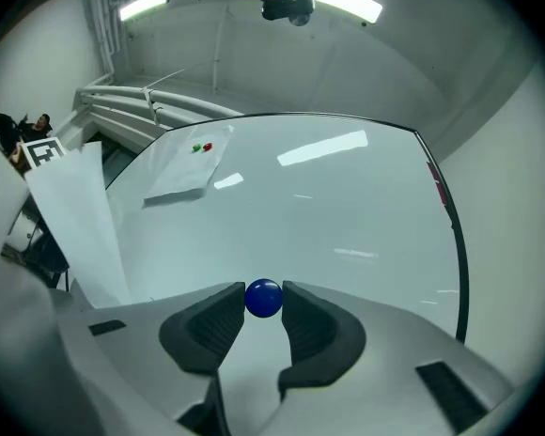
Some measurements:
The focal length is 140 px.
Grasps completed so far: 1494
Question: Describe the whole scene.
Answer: A gripper with dark, ribbed jaws holds a small blue ball in front of a large, glossy white board with a dark edge. A white sheet with a green and a red item by it is on the board, and bright lights and pipes can be seen above. At the left edge are a person, a black-and-white square marker and some white paper-like material.

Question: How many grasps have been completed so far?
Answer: 1494 grasps

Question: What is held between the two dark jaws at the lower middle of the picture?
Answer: A small blue ball

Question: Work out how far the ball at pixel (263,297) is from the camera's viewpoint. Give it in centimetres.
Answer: approximately 9.8 cm

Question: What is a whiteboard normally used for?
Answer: It is used for writing or drawing with markers that can be wiped off.

